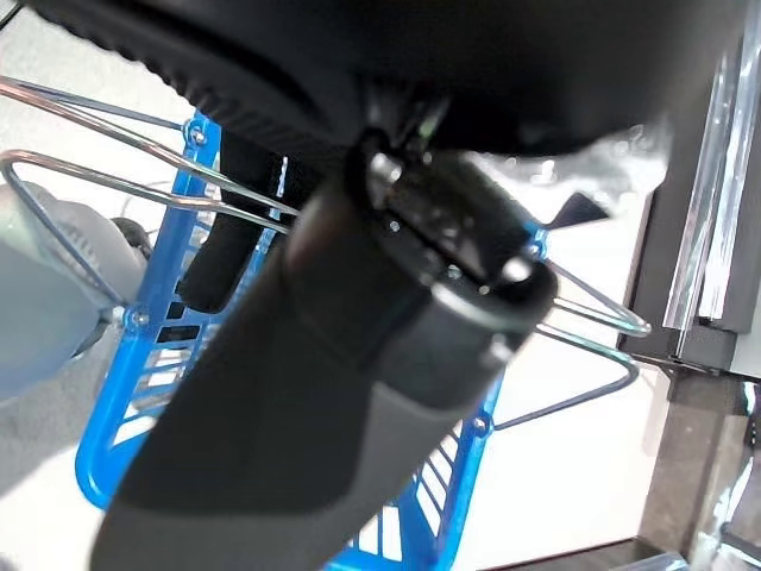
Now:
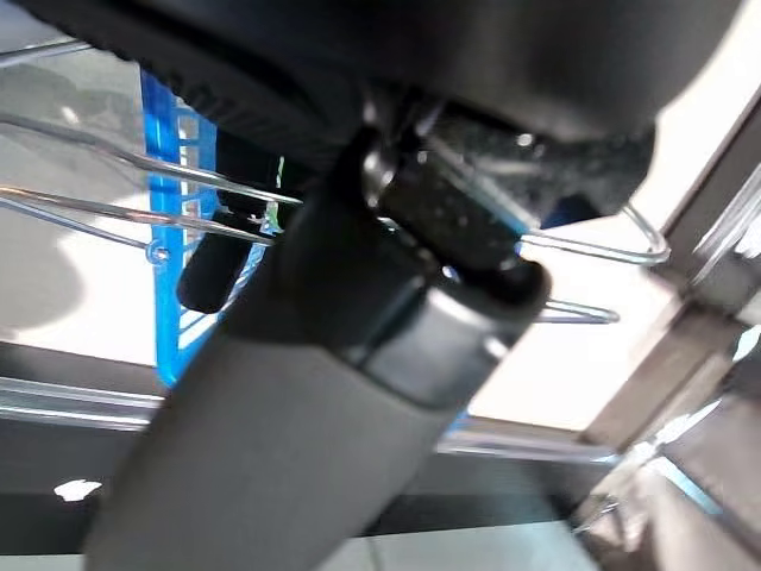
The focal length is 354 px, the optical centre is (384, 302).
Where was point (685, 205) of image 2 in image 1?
[634, 284]
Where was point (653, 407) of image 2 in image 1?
[696, 487]
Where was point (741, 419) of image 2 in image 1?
out of view
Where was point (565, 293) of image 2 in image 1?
[562, 396]
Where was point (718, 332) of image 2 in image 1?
[720, 389]
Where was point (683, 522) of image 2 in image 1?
out of view
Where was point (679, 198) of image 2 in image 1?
[626, 279]
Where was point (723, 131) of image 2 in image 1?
[638, 216]
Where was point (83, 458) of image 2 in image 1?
out of view
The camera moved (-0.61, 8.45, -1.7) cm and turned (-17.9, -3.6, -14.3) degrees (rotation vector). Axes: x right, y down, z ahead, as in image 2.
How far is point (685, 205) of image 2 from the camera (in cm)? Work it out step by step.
Same point in image 1: (634, 284)
Lens distortion: small
With the camera's turn undone = (634, 284) rotated by (17.9, 3.6, 14.3) degrees = (690, 238)
Parallax in y = 238 - 205 = 33 px
Pixels from centre = 238 - 302 = -64 px
Depth = (focal length * move down - pixels from centre * move ahead) / parallax = (354 * 8.45 - (-64) * (-1.7)) / 33 = (2991.3 - 108.8) / 33 = 2882.5 / 33 = 87.3 cm
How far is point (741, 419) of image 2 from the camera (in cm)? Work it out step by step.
Same point in image 1: out of view, so can't triangulate
Depth by eye ~ 108.5 cm
